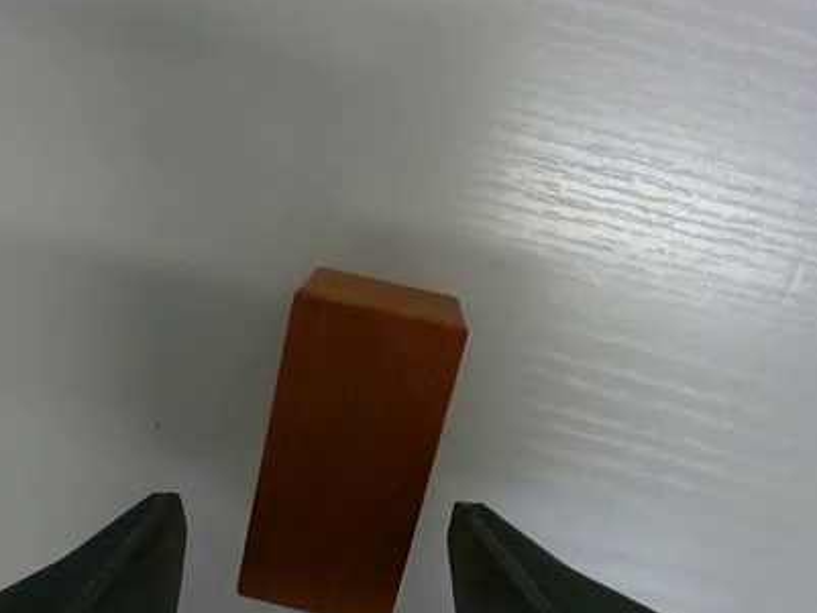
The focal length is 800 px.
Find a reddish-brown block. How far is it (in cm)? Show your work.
Location: (375, 349)
Edges: (267, 429), (430, 465)
Size in pixels = sqrt((430 - 267)^2 + (465 - 429)^2) = 167 px
Actual size: about 2.9 cm
Depth = focal length * actual size / size in pixels = 800 * 2.9 / 167 = 13.9 cm
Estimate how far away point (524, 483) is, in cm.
16.7
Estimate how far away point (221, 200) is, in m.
0.16
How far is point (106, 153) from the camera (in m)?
0.16
